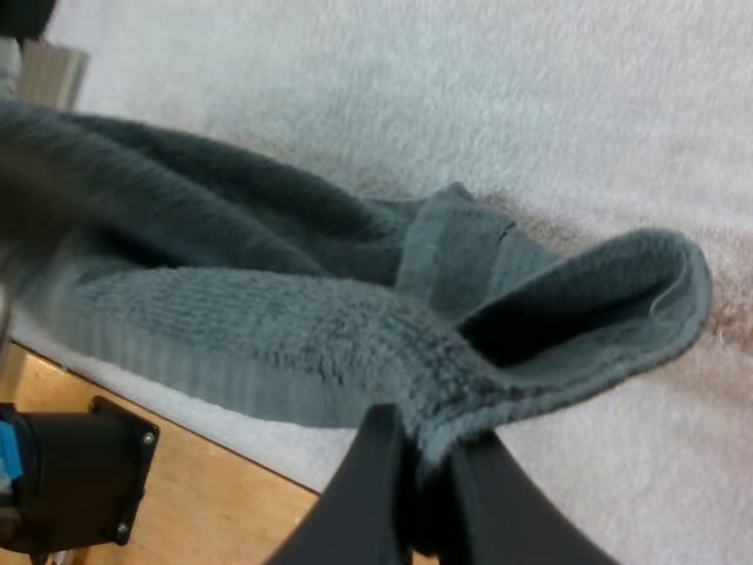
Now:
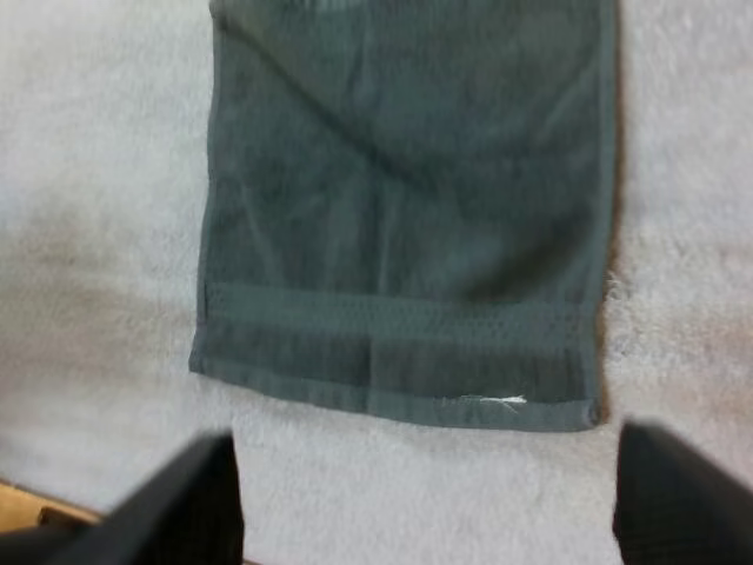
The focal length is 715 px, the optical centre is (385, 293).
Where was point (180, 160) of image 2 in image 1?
[306, 75]
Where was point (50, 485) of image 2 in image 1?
[103, 376]
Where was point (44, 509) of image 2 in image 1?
[94, 398]
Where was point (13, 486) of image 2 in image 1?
[65, 369]
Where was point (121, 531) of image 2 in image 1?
on the gripper
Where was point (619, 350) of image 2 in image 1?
out of view
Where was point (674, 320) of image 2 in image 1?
out of view
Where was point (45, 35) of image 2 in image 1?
out of view
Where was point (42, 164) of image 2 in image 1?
[151, 51]
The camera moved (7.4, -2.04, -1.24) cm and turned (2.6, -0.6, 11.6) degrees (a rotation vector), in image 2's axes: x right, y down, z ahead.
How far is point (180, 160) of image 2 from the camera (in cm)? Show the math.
In image 1: (306, 75)
Lens distortion: small
Corrected for the turn = (306, 75) rotated by (-2.6, 0.6, -11.6) degrees = (276, 129)
Parallax in x = 276 - 180 = 96 px
Pixels from centre = 276 - 385 = -109 px
Depth = (focal length · move right - pixels from centre · move ahead) / parallax = (715 · 7.4 - (-109) · (-1.24)) / 96 = (5291 - 135.16) / 96 = 5155.84 / 96 = 53.7 cm
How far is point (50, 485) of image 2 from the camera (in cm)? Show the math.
In image 1: (103, 376)
Lens distortion: small
Corrected for the turn = (103, 376) rotated by (-2.6, 0.6, -11.6) degrees = (135, 463)
Parallax in x = 135 - 50 = 85 px
Pixels from centre = 135 - 385 = -250 px
Depth = (focal length · move right - pixels from centre · move ahead) / parallax = (715 · 7.4 - (-250) · (-1.24)) / 85 = (5291 - 310) / 85 = 4981 / 85 = 58.6 cm
